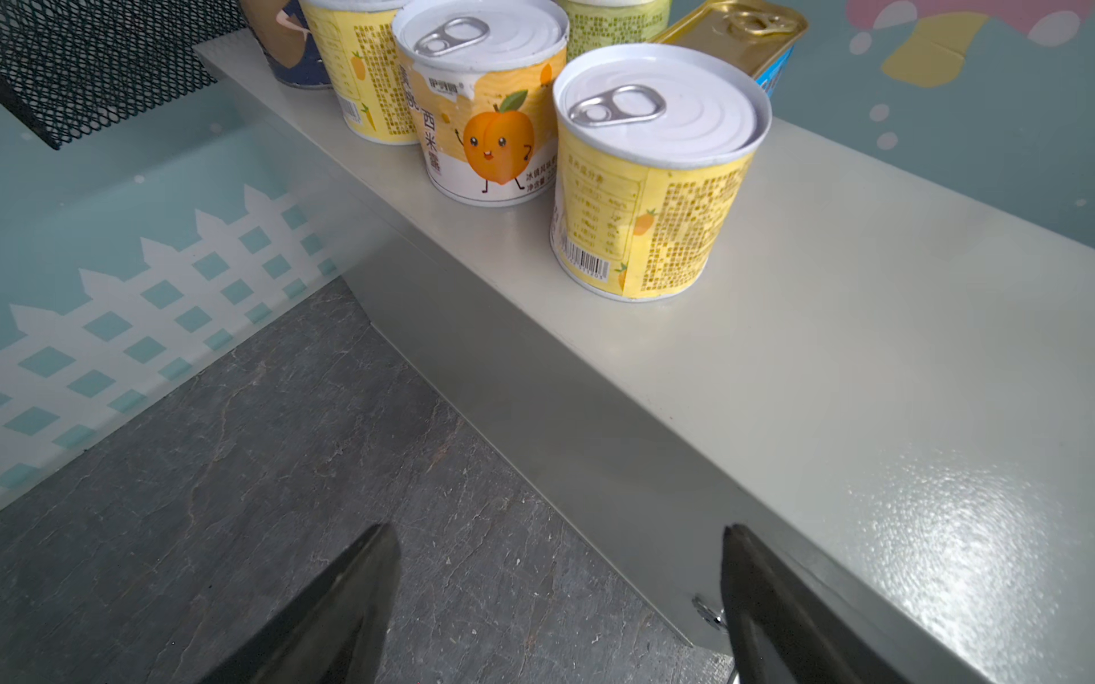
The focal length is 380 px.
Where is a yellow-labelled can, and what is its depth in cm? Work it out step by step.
Position in the image: (663, 115)
Edge pixels: (559, 131), (729, 209)
Apparent size = √((729 - 559)² + (209 - 131)²) = 187 px
Real size ≈ 6.5 cm
Depth = focal length · real size / apparent size = 380 · 6.5 / 187 = 13.2 cm
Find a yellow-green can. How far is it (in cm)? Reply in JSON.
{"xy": [606, 22], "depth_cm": 18.7}
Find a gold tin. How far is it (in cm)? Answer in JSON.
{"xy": [747, 32], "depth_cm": 19.3}
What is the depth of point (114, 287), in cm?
44.7
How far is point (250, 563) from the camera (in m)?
0.413
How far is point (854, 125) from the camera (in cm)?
51.9
